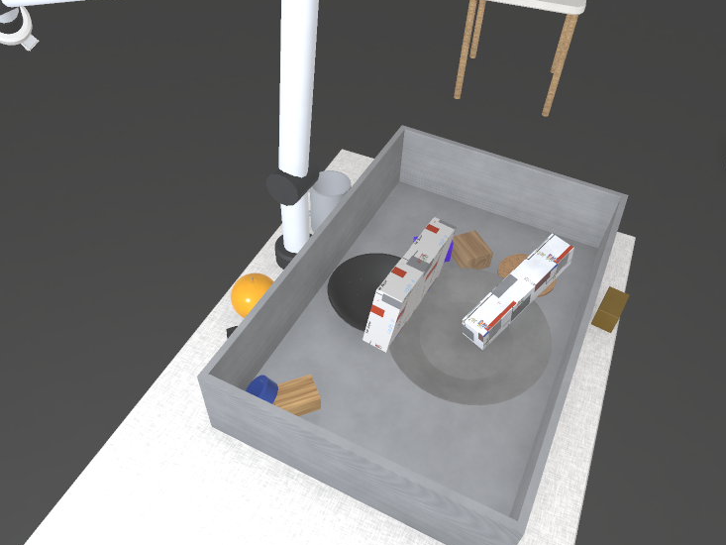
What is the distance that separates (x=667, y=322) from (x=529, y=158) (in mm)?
845

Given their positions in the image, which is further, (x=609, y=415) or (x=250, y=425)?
(x=609, y=415)

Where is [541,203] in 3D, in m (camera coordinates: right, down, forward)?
(0.309, -0.119, 1.057)

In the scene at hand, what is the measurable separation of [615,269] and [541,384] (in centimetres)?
29.4

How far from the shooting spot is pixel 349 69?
9.085ft

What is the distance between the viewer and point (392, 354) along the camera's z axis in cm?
81.9

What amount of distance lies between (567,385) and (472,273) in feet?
0.782

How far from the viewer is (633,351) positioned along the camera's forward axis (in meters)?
1.750

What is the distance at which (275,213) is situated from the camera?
2091mm

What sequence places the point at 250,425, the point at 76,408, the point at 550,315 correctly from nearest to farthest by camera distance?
the point at 250,425 < the point at 550,315 < the point at 76,408

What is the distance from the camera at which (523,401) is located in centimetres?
84.8

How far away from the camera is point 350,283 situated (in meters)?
0.962

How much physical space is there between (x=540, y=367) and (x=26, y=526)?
1210mm

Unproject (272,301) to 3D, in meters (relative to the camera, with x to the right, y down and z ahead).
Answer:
(-0.122, 0.039, 0.822)

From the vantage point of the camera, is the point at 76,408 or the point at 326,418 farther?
the point at 76,408

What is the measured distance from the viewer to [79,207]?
6.802 feet

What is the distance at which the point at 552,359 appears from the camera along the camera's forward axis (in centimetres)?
90.0

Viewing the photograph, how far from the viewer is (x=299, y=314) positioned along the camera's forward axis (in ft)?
3.061

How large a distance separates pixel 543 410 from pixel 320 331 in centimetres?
33.9

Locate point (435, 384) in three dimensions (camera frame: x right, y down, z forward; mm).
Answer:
(95, 148, 798)

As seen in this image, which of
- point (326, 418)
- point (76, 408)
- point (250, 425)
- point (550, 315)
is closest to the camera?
point (250, 425)

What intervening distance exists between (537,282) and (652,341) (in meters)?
1.133
